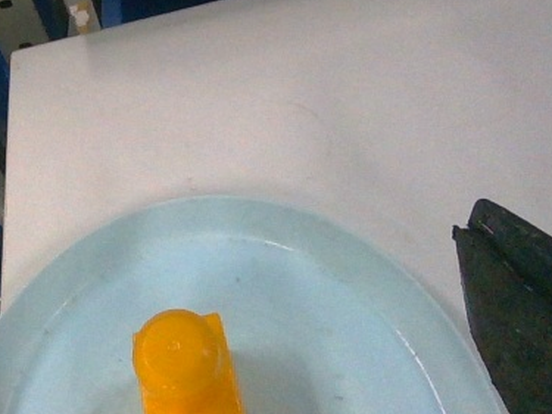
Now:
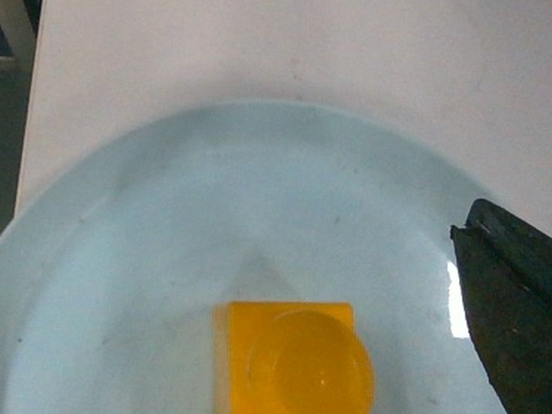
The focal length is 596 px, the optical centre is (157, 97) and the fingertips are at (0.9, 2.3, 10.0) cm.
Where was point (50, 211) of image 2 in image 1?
[19, 326]
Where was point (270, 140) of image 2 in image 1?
[175, 234]
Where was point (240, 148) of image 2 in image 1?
[155, 245]
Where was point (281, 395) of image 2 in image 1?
[150, 363]
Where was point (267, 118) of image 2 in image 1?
[167, 217]
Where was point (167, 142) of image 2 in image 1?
[99, 254]
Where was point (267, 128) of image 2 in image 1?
[170, 225]
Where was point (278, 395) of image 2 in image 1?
[148, 364]
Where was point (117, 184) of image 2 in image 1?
[69, 297]
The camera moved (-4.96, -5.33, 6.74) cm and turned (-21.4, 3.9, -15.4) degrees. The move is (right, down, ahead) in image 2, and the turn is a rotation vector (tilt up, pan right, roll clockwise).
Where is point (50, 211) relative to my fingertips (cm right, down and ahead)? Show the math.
In image 1: (19, 326)
Lens distortion: small
With the camera's turn undone = (19, 326) rotated by (21.4, -3.9, 15.4) degrees = (-40, 50)
Parallax in y = 50 - 211 = -161 px
Pixels from centre = 50 - 97 = -47 px
Depth = (focal length · move down - pixels from centre · move ahead) / parallax = (596 · (-5.33) - (-47) · 6.74) / (-161) = (-3176.68 - (-316.78)) / (-161) = -2859.9 / (-161) = 17.8 cm
Right of the camera = (x - centre x) · depth / focal length = (50 - 157) · 17.8 / 596 = -3.2 cm
Down from the camera = (y - centre y) · depth / focal length = (211 - 97) · 17.8 / 596 = 3.4 cm
From the fingertips = (right, down, depth) - fingertips = (-3.2, 3.4, 17.8) - (0.9, 2.3, 10.0) = (-4.1, 1.1, 7.8) cm
Is that point where the fingertips would close? no
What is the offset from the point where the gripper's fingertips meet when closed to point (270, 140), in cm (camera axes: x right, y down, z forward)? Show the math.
In image 1: (175, 234)
Lens distortion: small
With the camera's turn undone = (175, 234) rotated by (21.4, -3.9, 15.4) degrees = (128, 5)
Parallax in x = 128 - 270 = -142 px
Pixels from centre = 128 - 157 = -29 px
Depth = (focal length · move right - pixels from centre · move ahead) / parallax = (596 · (-4.96) - (-29) · 6.74) / (-142) = (-2956.16 - (-195.46)) / (-142) = -2760.7 / (-142) = 19.4 cm
Right of the camera = (x - centre x) · depth / focal length = (270 - 157) · 19.4 / 596 = 3.7 cm
Down from the camera = (y - centre y) · depth / focal length = (140 - 97) · 19.4 / 596 = 1.4 cm
From the fingertips = (right, down, depth) - fingertips = (3.7, 1.4, 19.4) - (0.9, 2.3, 10.0) = (2.8, -0.9, 9.4) cm
Is that point where the fingertips would close? no
